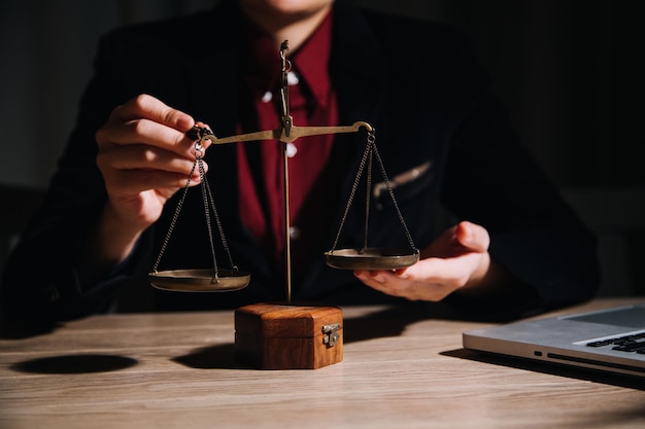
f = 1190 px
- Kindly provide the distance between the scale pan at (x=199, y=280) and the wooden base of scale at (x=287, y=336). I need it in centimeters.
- roughly 10 cm
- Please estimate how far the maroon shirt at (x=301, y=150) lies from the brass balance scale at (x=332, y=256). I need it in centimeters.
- roughly 52 cm
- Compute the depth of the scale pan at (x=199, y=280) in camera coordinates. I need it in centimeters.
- roughly 98 cm
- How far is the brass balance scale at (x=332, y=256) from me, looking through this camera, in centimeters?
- roughly 102 cm
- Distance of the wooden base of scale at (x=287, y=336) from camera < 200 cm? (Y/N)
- Y
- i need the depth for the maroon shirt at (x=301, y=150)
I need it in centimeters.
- roughly 153 cm
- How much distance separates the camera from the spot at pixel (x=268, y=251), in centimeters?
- roughly 151 cm
